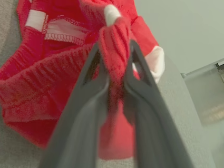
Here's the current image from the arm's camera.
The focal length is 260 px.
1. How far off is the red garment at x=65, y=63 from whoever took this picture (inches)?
About 5.3 inches
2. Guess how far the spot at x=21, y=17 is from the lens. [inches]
About 7.9 inches
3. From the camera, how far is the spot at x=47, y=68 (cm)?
About 13.7 centimetres
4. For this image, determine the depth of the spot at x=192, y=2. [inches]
About 34.3 inches
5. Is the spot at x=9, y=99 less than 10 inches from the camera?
Yep
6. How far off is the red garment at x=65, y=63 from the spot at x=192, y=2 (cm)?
About 84.5 centimetres
